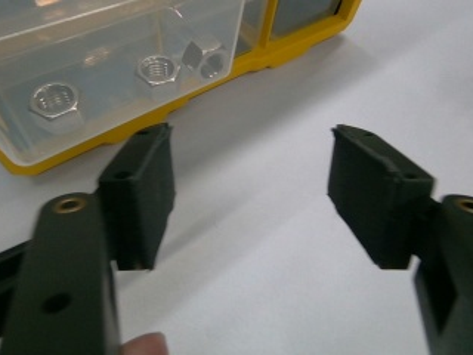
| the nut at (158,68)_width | 0.020 meters |
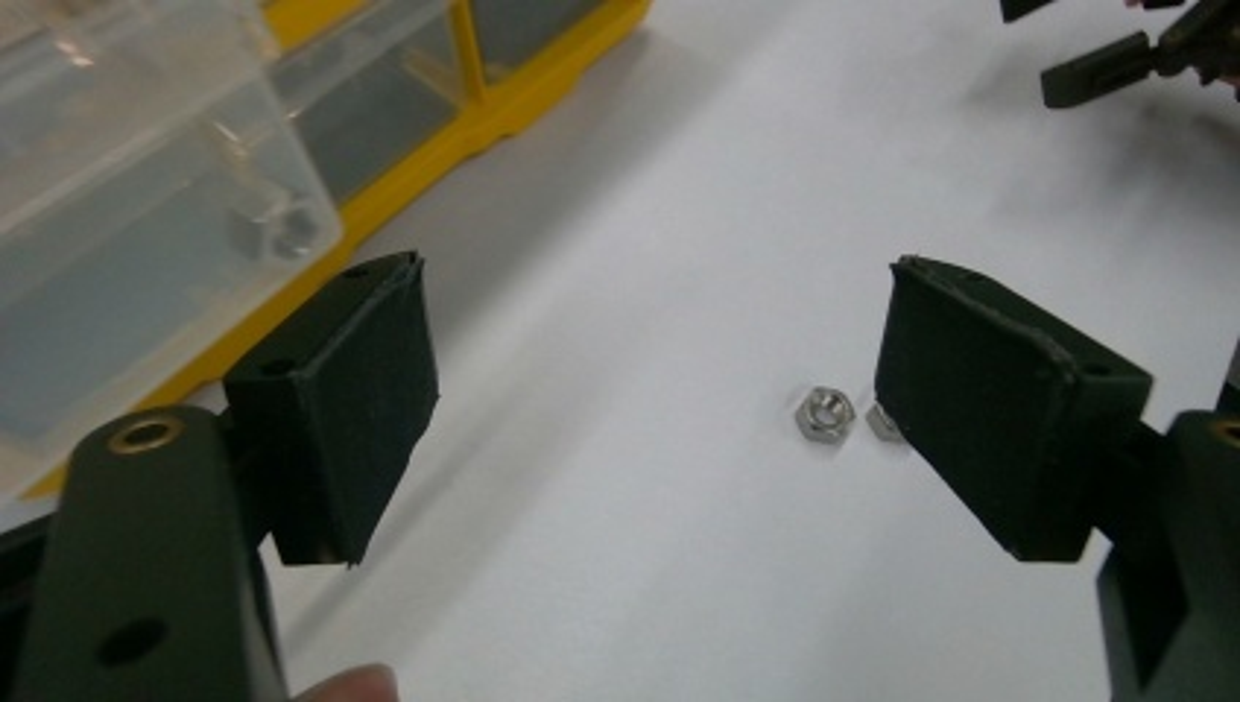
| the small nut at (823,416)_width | 0.022 meters |
